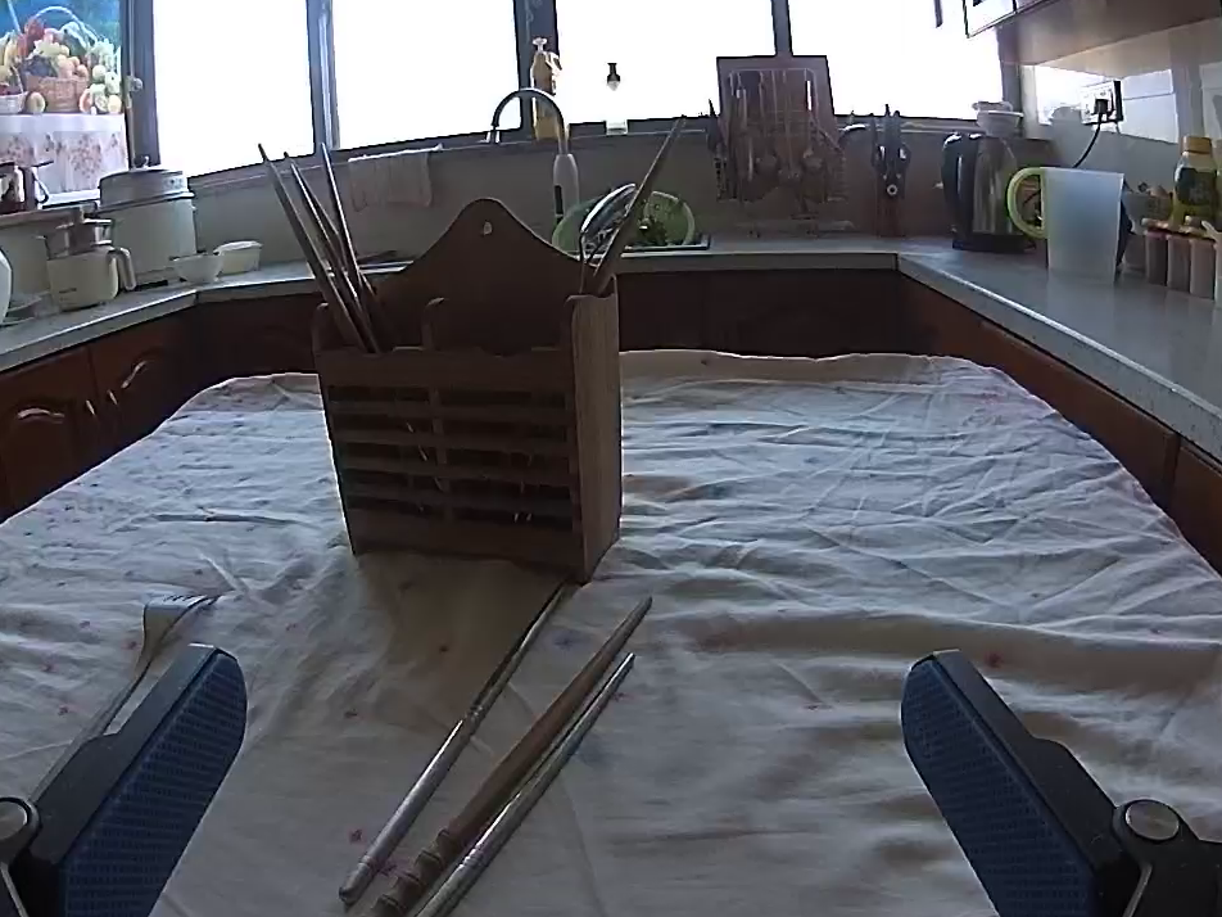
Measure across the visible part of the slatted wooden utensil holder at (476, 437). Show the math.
Actual span ≈ 18.8 cm
Edge pixels: (464, 208), (469, 554)
Apparent span = sqrt((469 - 464)^2 + (554 - 208)^2) = 346 px
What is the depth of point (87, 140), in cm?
197.5
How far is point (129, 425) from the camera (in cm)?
137.5
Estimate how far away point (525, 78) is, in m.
2.021
